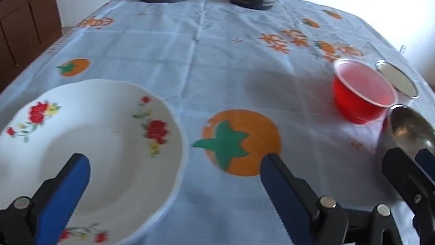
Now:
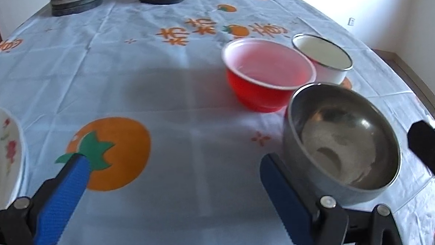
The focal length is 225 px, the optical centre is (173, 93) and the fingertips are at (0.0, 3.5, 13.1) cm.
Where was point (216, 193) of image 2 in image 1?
[333, 184]
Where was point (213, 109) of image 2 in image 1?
[321, 115]
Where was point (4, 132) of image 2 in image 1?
[141, 110]
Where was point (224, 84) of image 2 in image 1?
[326, 94]
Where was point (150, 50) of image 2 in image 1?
[259, 53]
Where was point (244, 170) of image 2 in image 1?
[349, 168]
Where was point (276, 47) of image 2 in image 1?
[366, 68]
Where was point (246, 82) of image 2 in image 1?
[354, 95]
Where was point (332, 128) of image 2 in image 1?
[407, 144]
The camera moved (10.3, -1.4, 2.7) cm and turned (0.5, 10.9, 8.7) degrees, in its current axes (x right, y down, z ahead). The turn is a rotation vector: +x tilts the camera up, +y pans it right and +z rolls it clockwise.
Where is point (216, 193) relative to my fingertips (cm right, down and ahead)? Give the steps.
Match in image 1: (333, 184)
Lens distortion: too large to triangulate
Estimated depth ≈ 17.5 cm
Right of the camera ≈ 3.6 cm
Down from the camera ≈ 8.4 cm
From the fingertips = (right, down, depth) - fingertips = (3.6, 8.4, 17.5) - (0.0, 3.5, 13.1) = (3.6, 4.9, 4.4) cm
Is that point where the fingertips would close? no
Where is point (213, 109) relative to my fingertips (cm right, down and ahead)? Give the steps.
Match in image 1: (321, 115)
Lens distortion: too large to triangulate
Estimated depth ≈ 25.6 cm
Right of the camera = (x - centre x) × depth / focal length = (213 - 173) × 25.6 / 225 = 4.6 cm
Down from the camera = (y - centre y) × depth / focal length = (109 - 93) × 25.6 / 225 = 1.8 cm
From the fingertips = (right, down, depth) - fingertips = (4.6, 1.8, 25.6) - (0.0, 3.5, 13.1) = (4.6, -1.7, 12.5) cm
Is that point where the fingertips would close? no
